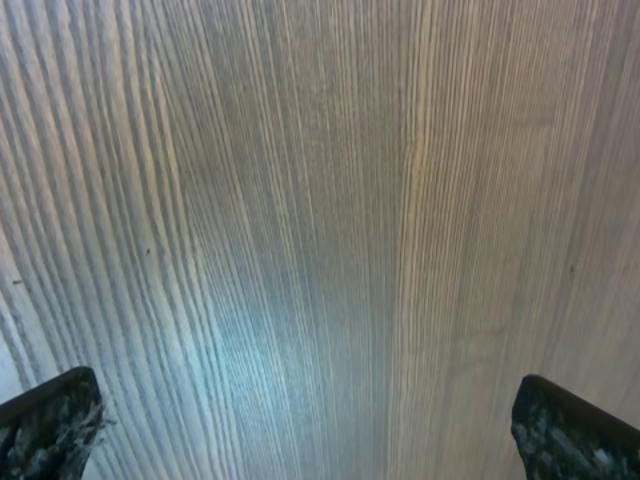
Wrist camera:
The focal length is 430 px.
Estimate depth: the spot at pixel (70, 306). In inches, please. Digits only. 8.8
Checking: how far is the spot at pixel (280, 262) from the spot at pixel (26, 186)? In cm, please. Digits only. 13.0
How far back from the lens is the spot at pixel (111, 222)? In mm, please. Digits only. 209
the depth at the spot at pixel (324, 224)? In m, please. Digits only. 0.248
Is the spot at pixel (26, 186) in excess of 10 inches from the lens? no
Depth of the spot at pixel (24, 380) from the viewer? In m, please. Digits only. 0.236
